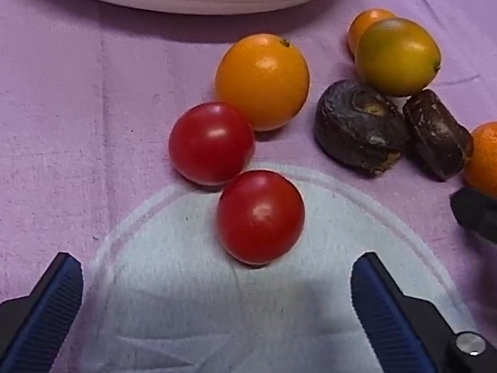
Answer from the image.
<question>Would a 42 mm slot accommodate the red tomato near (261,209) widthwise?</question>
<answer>yes</answer>
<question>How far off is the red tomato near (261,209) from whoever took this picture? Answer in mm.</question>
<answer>130 mm</answer>
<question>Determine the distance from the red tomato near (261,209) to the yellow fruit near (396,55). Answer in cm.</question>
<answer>9.5 cm</answer>
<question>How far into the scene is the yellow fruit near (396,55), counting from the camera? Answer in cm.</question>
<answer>16.6 cm</answer>
